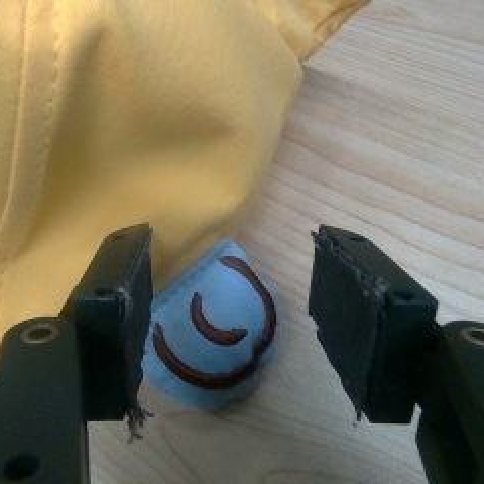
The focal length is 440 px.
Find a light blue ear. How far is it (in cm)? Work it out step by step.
Pixel: (214, 317)
Edges: (156, 386), (268, 287)
Size in the image = √((268 − 156)² + (386 − 287)²) = 149 px
Physical size ≈ 4.3 cm
Distance from the camera = focal length × physical size ÷ size in the image = 440 × 4.3 ÷ 149 = 12.7 cm
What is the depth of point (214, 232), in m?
0.132
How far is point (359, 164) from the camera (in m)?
0.176
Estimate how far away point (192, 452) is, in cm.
12.4
